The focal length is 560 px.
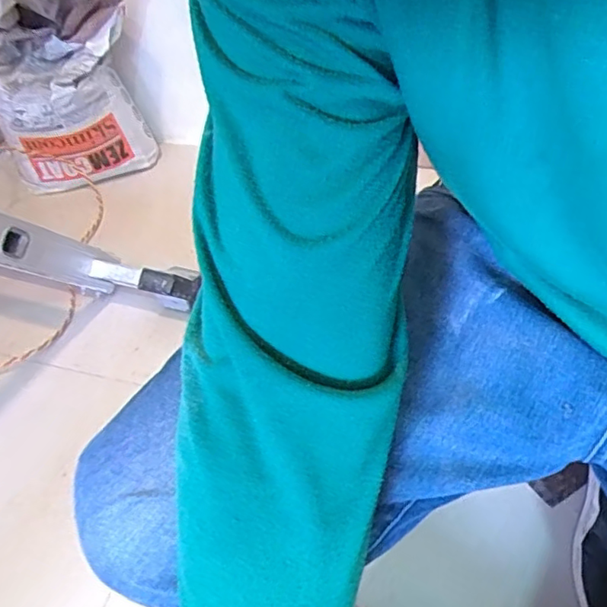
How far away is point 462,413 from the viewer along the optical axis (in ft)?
1.032

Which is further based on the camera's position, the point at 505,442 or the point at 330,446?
the point at 505,442

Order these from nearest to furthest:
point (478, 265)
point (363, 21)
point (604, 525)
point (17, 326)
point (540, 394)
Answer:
point (363, 21), point (540, 394), point (478, 265), point (604, 525), point (17, 326)

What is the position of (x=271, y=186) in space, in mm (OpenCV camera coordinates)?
(-12, -47, 225)

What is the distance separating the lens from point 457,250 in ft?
1.190

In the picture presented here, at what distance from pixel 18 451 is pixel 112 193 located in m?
0.513

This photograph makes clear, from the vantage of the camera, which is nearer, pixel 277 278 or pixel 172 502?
pixel 277 278

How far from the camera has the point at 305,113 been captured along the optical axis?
0.701 ft

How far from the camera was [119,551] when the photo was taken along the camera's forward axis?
0.310 meters

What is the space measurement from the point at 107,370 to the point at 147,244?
37.5cm

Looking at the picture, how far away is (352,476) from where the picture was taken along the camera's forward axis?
259 millimetres

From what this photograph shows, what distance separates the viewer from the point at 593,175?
0.714ft

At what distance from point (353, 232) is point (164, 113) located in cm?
104.5

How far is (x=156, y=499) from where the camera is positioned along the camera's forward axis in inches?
12.18

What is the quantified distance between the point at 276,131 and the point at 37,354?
0.673 m

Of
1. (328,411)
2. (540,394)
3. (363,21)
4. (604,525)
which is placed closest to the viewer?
(363,21)

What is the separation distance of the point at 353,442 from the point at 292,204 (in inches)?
4.32

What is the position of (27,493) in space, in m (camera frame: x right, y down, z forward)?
(-0.312, 0.215, 0.670)

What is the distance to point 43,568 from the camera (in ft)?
1.987

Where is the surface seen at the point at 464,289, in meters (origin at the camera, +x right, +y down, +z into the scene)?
(0.101, -0.009, 0.348)

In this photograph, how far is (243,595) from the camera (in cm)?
25.5

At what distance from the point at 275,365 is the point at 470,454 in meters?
0.147
